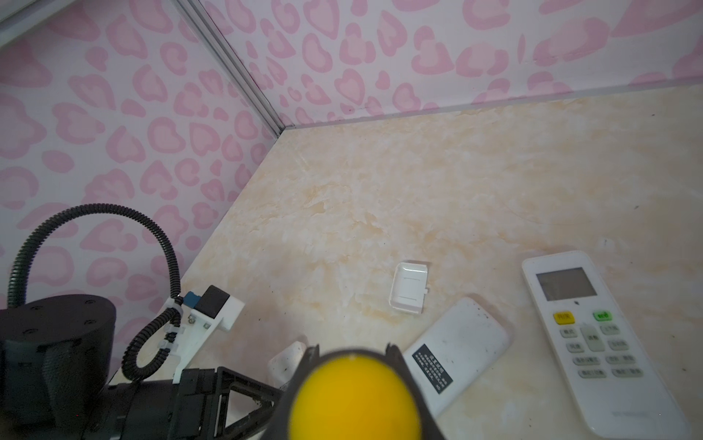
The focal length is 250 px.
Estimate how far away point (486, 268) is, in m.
0.276
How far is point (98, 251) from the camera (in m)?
0.477
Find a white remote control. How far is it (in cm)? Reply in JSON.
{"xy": [626, 404], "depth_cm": 17.4}
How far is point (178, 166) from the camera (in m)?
0.565
